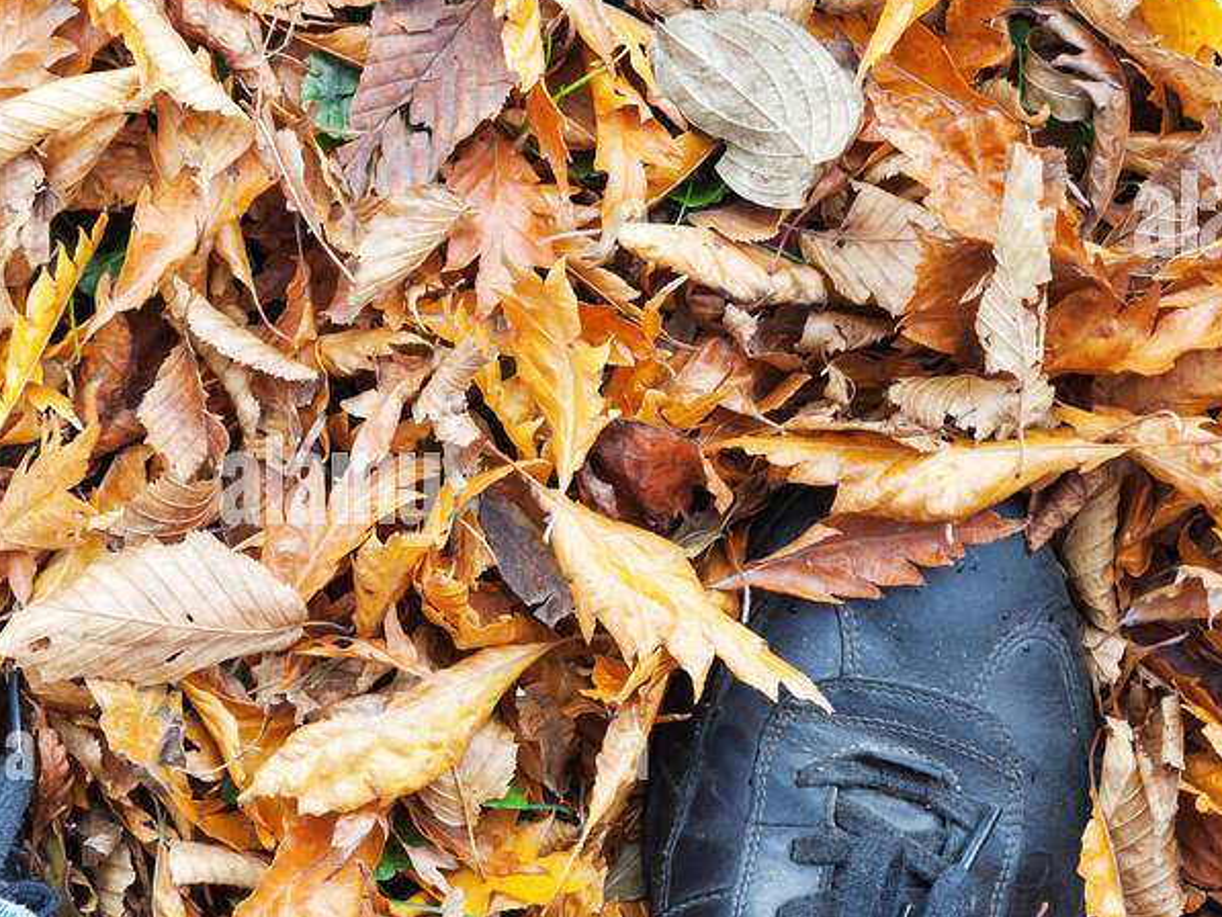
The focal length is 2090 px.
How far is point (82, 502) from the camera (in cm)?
52.7
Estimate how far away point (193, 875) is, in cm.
54.0
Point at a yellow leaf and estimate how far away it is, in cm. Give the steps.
Position in the image: (924, 469)
Edges: (721, 449), (1120, 453)
Size in pixels = sqrt((1120 - 721)**2 + (453 - 449)**2) = 399 px
Physical size ~ 10.3 cm
Depth = focal length * physical size / size in pixels = 2090 * 10.3 / 399 = 54.0 cm
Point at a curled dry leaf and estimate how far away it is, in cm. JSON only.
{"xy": [152, 617], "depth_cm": 52.2}
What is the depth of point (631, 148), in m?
0.530
